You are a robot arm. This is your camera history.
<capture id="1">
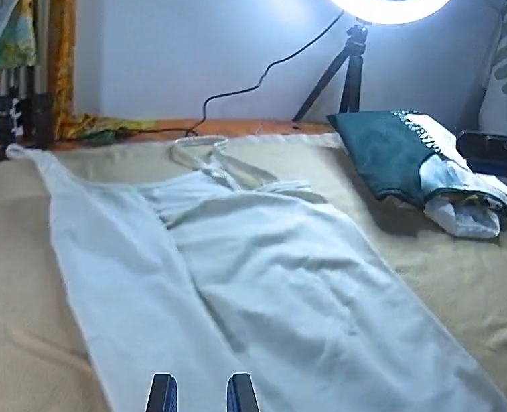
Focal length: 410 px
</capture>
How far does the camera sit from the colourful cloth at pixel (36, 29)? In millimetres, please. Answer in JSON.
{"estimate_mm": 396}
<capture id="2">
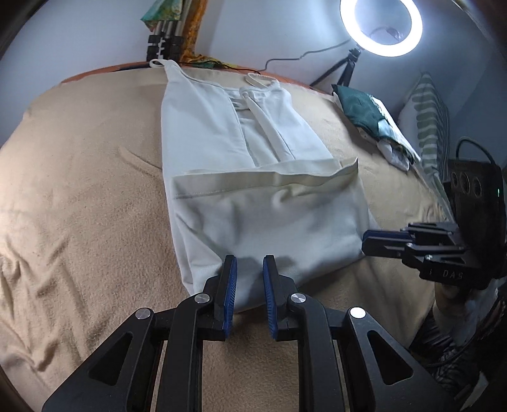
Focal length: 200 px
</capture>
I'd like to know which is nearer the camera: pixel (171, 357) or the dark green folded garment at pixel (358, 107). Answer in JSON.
{"estimate": "pixel (171, 357)"}
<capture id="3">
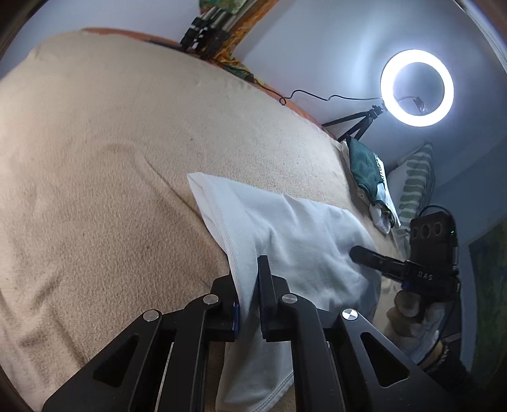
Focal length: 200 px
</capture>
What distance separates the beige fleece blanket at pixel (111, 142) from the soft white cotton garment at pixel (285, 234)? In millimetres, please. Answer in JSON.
{"estimate_mm": 162}
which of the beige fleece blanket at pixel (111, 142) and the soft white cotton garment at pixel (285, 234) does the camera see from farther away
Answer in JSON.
{"estimate": "soft white cotton garment"}
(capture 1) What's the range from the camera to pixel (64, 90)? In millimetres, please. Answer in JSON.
{"estimate_mm": 461}
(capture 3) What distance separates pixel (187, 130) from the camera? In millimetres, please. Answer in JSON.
{"estimate_mm": 169}
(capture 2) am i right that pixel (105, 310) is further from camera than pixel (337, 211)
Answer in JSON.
{"estimate": false}
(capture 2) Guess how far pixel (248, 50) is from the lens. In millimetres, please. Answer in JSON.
{"estimate_mm": 376}
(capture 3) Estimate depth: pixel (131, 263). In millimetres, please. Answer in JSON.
{"estimate_mm": 94}
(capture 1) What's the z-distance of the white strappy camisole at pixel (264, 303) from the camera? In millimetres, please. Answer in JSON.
{"estimate_mm": 301}
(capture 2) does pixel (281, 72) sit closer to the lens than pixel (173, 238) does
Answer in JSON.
{"estimate": false}
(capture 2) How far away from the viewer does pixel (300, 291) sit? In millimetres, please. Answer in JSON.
{"estimate_mm": 138}
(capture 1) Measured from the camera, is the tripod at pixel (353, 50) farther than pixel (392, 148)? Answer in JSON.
{"estimate": true}
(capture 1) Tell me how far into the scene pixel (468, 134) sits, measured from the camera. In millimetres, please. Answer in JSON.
{"estimate_mm": 248}
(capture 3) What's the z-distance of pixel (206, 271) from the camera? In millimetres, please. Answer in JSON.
{"estimate_mm": 121}
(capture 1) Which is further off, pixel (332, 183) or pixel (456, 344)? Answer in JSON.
{"estimate": "pixel (332, 183)"}
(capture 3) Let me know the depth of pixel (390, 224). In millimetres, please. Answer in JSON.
{"estimate_mm": 461}
